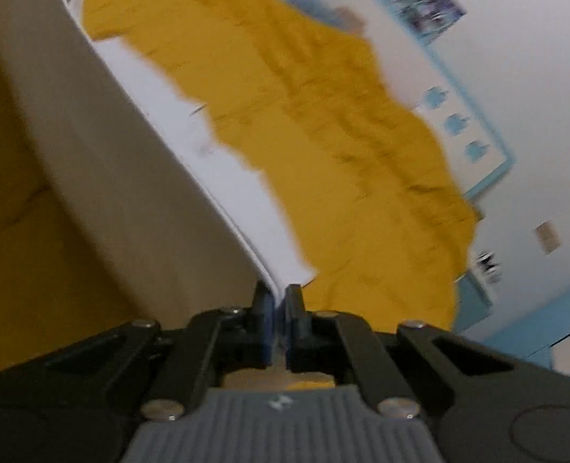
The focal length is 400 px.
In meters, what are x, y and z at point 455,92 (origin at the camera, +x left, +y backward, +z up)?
(-0.868, -1.812, 0.690)

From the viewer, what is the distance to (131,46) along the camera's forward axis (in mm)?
650

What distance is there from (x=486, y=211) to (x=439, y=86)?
0.702m

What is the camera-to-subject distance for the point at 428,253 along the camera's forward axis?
118.2 cm

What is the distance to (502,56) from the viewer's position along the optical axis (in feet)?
5.516

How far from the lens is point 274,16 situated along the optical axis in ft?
4.519

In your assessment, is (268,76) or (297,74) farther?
(297,74)

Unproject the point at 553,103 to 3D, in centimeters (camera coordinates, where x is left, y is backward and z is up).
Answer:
(-137.7, -163.9, 62.3)

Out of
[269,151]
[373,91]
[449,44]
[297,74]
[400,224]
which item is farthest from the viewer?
[449,44]

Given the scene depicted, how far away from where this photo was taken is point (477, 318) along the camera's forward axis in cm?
173.4

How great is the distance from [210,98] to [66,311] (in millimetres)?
558

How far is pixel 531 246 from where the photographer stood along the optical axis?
190.4 centimetres

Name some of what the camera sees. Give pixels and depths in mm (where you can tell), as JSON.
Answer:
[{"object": "quilt", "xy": [340, 95], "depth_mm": 1469}, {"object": "white garment", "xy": [82, 117]}]

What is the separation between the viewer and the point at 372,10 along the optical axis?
1836 mm

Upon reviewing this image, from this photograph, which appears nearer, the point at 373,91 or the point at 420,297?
the point at 420,297

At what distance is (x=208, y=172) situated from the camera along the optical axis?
602mm

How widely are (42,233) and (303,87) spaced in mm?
1108

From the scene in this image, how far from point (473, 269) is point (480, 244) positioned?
13.84 inches
